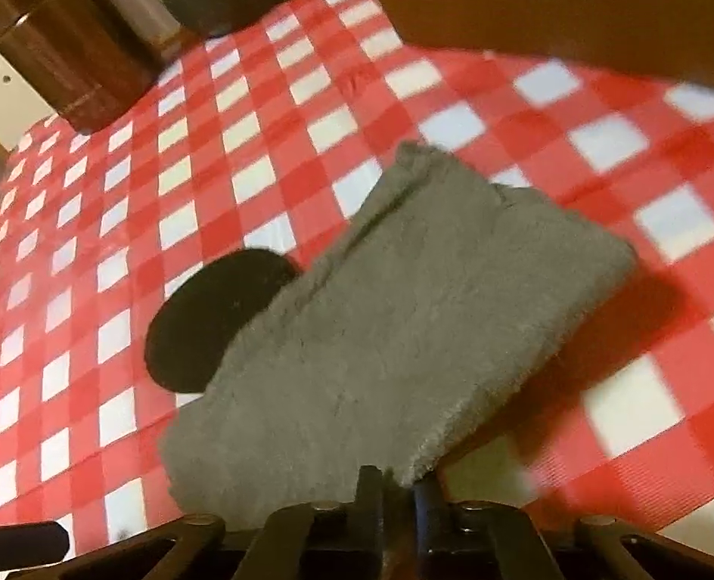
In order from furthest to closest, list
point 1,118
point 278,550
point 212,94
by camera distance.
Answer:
point 1,118
point 212,94
point 278,550

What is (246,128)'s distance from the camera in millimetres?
354

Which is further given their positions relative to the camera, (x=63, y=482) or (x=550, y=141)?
(x=63, y=482)

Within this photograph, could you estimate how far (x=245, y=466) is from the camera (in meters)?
0.180

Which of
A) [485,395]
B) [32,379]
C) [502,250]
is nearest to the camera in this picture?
[485,395]

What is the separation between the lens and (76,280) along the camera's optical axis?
35.5cm

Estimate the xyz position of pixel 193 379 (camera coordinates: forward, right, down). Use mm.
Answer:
(250, -75, 40)

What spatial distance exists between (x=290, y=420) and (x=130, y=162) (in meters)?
0.309

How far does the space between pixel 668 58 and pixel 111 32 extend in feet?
1.423

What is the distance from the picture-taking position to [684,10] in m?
0.185

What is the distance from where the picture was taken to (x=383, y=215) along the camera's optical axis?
0.218 metres

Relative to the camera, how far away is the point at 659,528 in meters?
0.141

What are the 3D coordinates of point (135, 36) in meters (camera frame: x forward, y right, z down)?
(0.454, -0.204, -0.235)

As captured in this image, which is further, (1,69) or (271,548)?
(1,69)

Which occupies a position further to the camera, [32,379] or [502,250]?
[32,379]

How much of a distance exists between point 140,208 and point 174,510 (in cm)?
21.5

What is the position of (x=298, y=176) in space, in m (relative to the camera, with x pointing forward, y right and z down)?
(0.303, -0.032, -0.062)

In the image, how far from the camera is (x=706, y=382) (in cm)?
15.7

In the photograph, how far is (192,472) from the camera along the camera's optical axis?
0.191 meters

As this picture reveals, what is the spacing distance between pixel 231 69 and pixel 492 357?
1.161 ft

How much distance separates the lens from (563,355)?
0.185 metres

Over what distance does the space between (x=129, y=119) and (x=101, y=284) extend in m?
0.190

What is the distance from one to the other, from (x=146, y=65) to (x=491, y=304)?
0.439 meters
